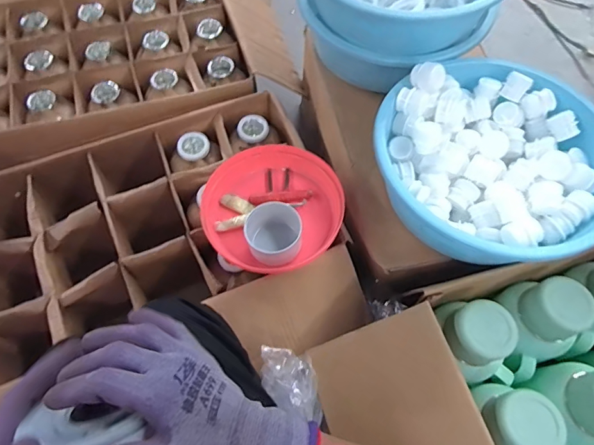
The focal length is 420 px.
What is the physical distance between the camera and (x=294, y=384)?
0.594m

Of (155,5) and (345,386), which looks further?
(155,5)

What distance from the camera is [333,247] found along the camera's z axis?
0.684 meters

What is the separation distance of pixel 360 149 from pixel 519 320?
0.394m

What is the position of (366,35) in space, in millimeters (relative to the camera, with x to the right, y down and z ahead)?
(129, -346, 777)

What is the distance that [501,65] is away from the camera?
0.692 meters

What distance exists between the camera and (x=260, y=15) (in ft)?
3.328

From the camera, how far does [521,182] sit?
0.641 metres

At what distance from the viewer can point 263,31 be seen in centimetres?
98.4

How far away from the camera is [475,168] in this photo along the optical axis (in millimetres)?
645

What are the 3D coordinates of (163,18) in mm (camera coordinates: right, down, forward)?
(-303, -463, 952)

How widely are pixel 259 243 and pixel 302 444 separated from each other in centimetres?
41.4

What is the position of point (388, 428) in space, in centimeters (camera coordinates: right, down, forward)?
(11.6, 26.1, 53.2)

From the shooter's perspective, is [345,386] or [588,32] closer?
[345,386]

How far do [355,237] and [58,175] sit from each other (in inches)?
21.67

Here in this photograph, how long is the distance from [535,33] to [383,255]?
108.6 centimetres

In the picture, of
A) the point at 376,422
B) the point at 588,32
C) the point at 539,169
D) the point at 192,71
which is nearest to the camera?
the point at 376,422

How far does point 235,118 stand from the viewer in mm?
829

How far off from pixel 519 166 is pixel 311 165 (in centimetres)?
33.4

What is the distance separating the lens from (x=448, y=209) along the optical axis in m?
0.648

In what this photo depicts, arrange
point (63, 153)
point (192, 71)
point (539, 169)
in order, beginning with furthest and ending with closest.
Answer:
point (192, 71) → point (63, 153) → point (539, 169)

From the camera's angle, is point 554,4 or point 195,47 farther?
point 554,4

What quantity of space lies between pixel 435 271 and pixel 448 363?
0.588 ft
